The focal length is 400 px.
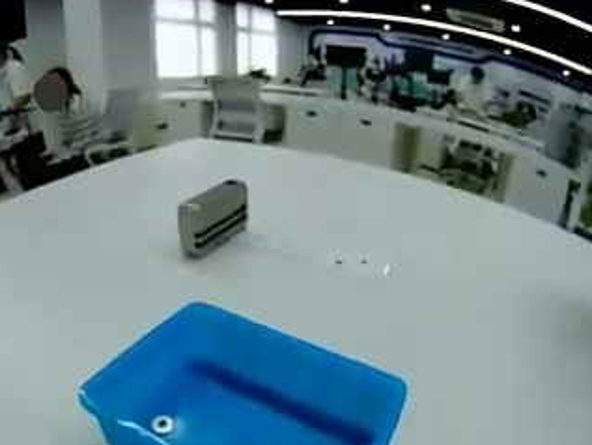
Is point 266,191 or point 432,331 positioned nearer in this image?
point 432,331

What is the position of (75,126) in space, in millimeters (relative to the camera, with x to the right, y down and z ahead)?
(-1205, -620, 1979)

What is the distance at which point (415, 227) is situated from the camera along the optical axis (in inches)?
24.71

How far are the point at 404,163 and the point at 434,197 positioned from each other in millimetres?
2204

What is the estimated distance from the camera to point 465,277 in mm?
485

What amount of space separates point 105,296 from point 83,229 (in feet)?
0.688

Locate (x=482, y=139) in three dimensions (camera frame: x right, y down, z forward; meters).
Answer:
(1.295, -0.632, 2.492)

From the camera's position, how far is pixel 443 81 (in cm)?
513.0

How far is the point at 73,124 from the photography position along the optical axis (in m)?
1.965

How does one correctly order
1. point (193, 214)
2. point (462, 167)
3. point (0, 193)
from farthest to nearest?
point (462, 167)
point (0, 193)
point (193, 214)

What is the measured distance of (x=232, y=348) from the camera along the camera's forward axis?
0.273 m

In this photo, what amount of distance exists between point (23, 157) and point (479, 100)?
504.3 centimetres

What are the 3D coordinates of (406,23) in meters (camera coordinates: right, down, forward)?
(1.838, -3.192, 5.524)

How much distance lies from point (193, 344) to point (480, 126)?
442.1 cm

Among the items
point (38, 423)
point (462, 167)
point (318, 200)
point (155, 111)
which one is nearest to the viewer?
point (38, 423)

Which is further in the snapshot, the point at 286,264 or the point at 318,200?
the point at 318,200

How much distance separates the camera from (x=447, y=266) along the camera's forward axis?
507mm

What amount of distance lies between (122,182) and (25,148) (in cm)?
182.8

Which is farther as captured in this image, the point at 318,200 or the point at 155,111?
the point at 155,111

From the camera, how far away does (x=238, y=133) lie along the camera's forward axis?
117.03 inches

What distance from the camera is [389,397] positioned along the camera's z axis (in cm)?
22.4

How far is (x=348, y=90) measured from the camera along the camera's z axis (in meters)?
5.405

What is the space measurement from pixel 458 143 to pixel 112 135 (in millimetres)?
3441
